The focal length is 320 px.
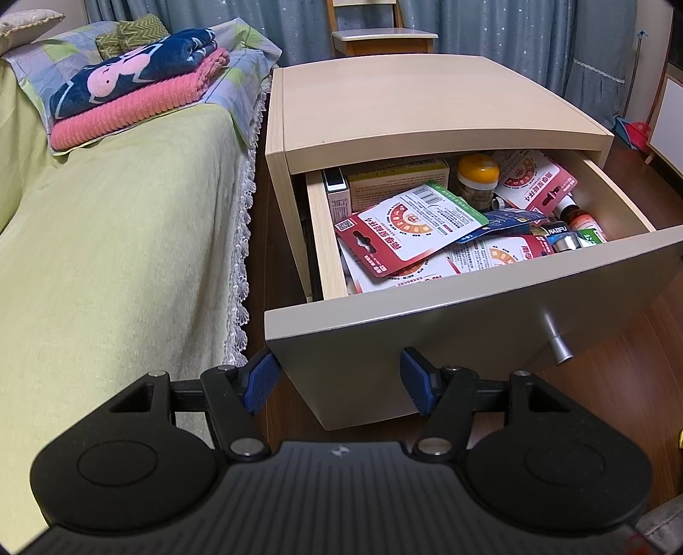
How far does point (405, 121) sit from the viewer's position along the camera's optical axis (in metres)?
0.282

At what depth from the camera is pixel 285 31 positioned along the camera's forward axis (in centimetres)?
117.8

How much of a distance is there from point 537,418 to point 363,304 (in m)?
0.075

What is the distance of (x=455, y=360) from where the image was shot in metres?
0.155

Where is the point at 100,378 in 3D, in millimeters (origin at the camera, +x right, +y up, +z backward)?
(-213, -86, -218)

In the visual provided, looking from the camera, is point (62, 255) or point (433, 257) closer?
point (433, 257)

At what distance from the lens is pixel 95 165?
50.5 centimetres

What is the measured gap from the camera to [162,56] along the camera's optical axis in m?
0.576

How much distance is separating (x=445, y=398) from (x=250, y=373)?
0.065 m

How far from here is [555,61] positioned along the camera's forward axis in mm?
1247

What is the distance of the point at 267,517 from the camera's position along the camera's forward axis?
0.043 meters

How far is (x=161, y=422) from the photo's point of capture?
6.4 centimetres

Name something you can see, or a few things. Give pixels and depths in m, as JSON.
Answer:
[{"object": "nightstand", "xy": [409, 102], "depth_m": 0.315}, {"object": "knob", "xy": [555, 341], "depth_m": 0.161}, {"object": "jar", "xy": [477, 177], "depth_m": 0.294}, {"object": "drawer", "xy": [469, 324], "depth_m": 0.132}]

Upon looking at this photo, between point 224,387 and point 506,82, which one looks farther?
point 506,82

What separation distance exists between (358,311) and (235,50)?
1.515m

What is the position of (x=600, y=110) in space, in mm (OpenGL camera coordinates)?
(1470, 965, -1240)

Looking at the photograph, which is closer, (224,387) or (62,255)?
(224,387)

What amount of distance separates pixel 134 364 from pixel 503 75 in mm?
611
